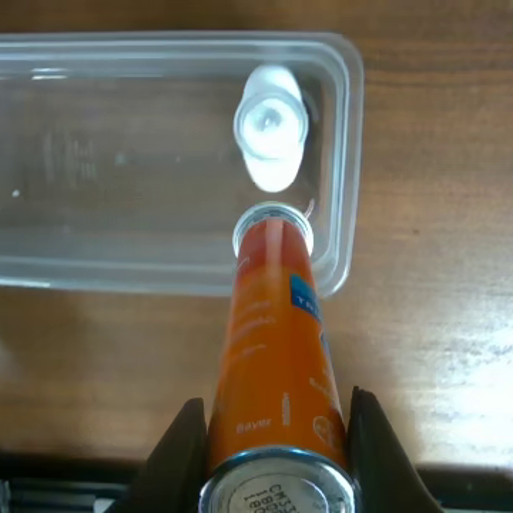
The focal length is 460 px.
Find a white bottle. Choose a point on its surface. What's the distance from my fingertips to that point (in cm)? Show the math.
Where the fingertips would meet: pixel (250, 424), depth ≈ 9.5 cm
White bottle: pixel (272, 118), depth ≈ 20.4 cm
Ahead = object depth - fingertip depth = 20.4 - 9.5 = 10.9 cm
Right of the fingertips ≈ 1.0 cm
Down from the fingertips ≈ -9.5 cm
Straight-line distance = sqrt(ahead^2 + right^2 + down^2) = sqrt(10.9^2 + 1.0^2 + (-9.5)^2) = 14.5 cm
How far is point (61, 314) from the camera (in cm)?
38.8
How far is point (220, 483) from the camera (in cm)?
7.3
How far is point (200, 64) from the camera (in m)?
0.319
